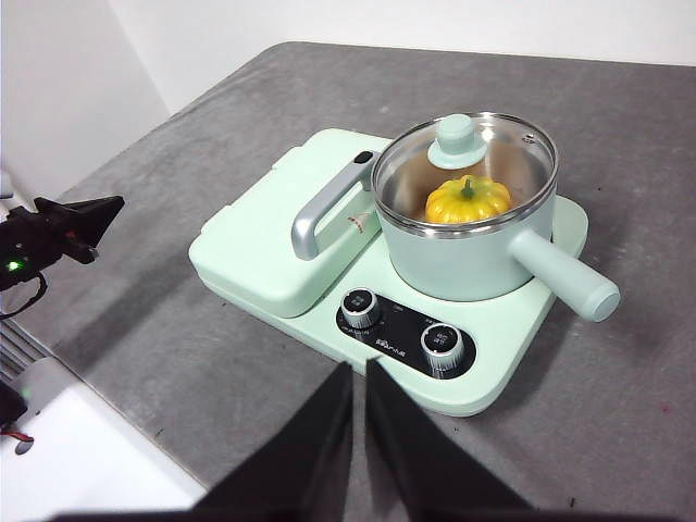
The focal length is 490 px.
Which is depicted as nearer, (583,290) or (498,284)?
(583,290)

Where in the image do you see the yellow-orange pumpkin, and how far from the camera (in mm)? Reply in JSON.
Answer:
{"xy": [468, 200], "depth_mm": 445}

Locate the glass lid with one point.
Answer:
(468, 163)

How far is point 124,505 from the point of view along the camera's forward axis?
17.04 inches

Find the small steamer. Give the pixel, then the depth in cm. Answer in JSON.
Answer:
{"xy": [463, 255], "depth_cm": 38.8}

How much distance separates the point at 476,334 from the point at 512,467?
104 millimetres

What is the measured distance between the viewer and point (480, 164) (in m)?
0.44

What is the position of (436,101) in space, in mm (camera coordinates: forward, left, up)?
(771, -125, 248)

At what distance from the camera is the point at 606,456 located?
371mm

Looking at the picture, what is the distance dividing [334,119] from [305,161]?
258mm

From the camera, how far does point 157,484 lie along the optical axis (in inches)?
17.32

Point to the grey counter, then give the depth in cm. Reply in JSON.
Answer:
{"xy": [654, 358], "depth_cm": 41.3}

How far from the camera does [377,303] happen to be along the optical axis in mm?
432

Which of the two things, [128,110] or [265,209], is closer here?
[265,209]

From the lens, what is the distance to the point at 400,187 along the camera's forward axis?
1.505 feet

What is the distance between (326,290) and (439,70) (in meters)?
0.53

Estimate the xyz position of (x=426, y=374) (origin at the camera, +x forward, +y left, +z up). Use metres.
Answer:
(0.390, -0.056, -0.092)

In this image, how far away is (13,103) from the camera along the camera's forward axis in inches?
48.97

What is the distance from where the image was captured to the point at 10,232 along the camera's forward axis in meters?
0.47

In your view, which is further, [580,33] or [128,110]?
[128,110]

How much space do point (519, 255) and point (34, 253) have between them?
17.92 inches
